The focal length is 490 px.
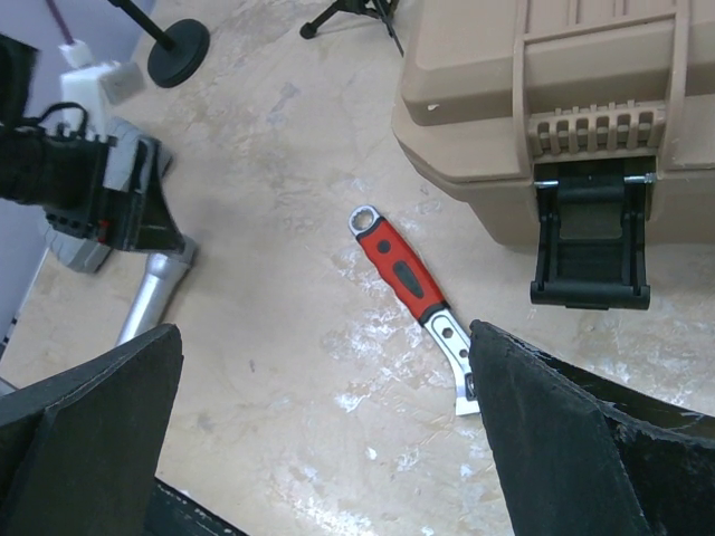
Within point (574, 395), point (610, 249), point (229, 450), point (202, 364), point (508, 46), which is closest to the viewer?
point (574, 395)

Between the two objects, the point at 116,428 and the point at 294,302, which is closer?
the point at 116,428

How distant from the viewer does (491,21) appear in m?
0.218

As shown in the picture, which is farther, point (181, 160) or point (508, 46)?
point (181, 160)

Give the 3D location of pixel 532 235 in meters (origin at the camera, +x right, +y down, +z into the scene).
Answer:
(0.127, -0.024, 0.363)

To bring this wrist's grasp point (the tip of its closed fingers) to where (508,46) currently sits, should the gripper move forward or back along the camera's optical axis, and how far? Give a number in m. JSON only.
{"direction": "forward", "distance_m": 0.063}

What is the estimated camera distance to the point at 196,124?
63.3cm

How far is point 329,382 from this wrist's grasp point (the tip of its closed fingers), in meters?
0.299

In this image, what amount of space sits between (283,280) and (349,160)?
0.142m

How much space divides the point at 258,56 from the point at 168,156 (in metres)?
0.176

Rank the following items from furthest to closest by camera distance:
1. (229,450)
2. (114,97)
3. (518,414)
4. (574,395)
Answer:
(229,450) > (114,97) > (518,414) > (574,395)

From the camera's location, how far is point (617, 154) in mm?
221

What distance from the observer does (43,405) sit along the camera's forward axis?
0.251ft

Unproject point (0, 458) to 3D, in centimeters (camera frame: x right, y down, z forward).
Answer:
(-4.8, 2.5, 6.1)

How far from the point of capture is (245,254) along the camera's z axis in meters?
0.526

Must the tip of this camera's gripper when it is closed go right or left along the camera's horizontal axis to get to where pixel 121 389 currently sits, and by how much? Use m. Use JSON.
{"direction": "left", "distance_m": 0.038}

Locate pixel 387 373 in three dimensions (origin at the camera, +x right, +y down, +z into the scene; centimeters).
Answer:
(2.4, 9.0, 41.7)

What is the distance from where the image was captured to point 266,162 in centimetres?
55.6

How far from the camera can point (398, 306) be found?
1.415 feet

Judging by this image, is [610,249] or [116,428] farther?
[610,249]

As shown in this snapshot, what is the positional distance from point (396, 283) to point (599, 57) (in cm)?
25.5

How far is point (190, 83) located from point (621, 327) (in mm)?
607

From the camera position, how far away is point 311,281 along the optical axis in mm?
478

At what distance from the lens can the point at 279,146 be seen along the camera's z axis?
0.555m

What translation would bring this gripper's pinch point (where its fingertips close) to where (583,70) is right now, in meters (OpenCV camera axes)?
(0.102, -0.107, 0.052)

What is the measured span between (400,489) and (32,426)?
1.171ft

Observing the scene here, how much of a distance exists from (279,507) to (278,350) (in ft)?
0.460
